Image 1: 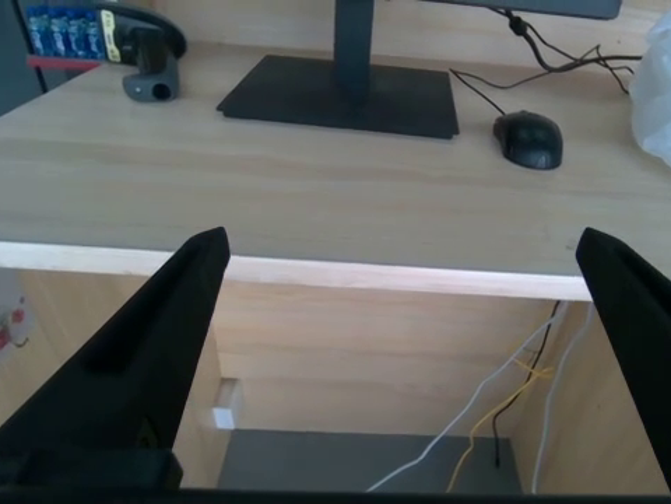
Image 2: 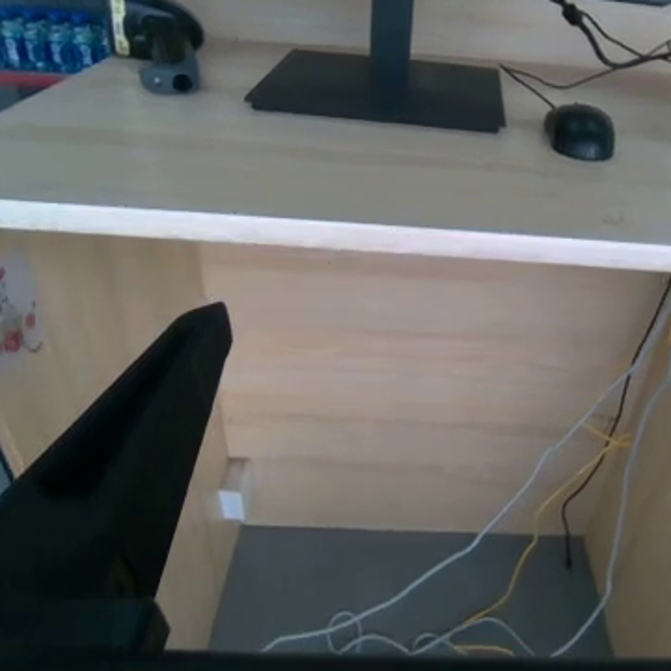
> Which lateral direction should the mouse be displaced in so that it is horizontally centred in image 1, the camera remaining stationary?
left
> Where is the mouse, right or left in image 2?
right
